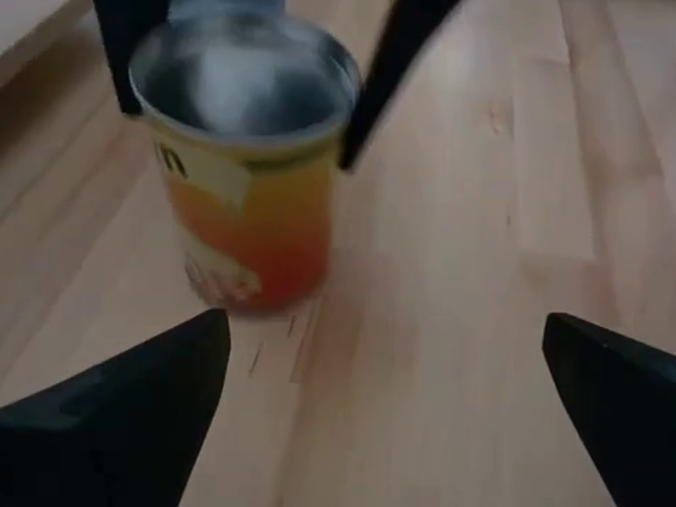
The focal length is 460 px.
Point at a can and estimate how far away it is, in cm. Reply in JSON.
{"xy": [247, 78], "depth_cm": 13.5}
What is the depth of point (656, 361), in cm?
7.9
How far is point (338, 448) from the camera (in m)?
0.163
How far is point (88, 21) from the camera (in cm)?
30.9
